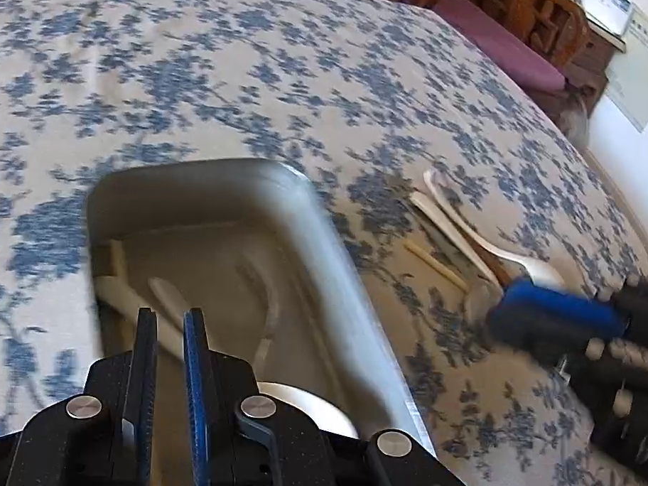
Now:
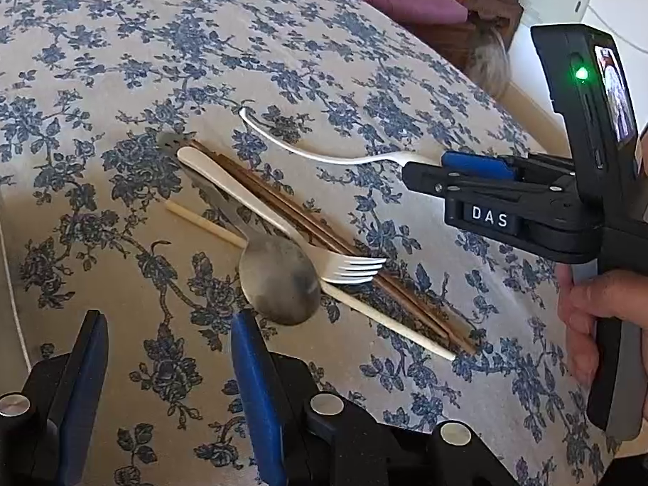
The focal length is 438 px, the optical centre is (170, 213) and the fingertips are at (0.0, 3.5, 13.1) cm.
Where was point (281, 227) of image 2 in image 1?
[486, 274]
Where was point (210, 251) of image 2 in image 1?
[440, 286]
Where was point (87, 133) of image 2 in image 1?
[327, 163]
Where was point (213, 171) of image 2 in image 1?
[441, 219]
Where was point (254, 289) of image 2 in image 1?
[475, 323]
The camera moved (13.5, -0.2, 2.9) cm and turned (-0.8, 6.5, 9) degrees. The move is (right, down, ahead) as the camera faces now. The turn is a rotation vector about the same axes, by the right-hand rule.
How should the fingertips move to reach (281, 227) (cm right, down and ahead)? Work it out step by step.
Match in image 1: (486, 274)
Lens distortion: too large to triangulate
Depth by eye ≈ 24.8 cm
Right of the camera = (x - centre x) · depth / focal length = (281 - 170) · 24.8 / 438 = 6.3 cm
Down from the camera = (y - centre y) · depth / focal length = (227 - 213) · 24.8 / 438 = 0.8 cm
Offset = (right, down, depth) - fingertips = (6.3, 0.8, 24.8) - (0.0, 3.5, 13.1) = (6.3, -2.7, 11.7) cm
Is that point where the fingertips would close? no
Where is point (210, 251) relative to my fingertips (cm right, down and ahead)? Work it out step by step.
Match in image 1: (440, 286)
Lens distortion: too large to triangulate
Depth by eye ≈ 24.3 cm
Right of the camera = (x - centre x) · depth / focal length = (210 - 170) · 24.3 / 438 = 2.2 cm
Down from the camera = (y - centre y) · depth / focal length = (251 - 213) · 24.3 / 438 = 2.1 cm
Offset = (right, down, depth) - fingertips = (2.2, 2.1, 24.3) - (0.0, 3.5, 13.1) = (2.2, -1.4, 11.2) cm
Is that point where the fingertips would close? no
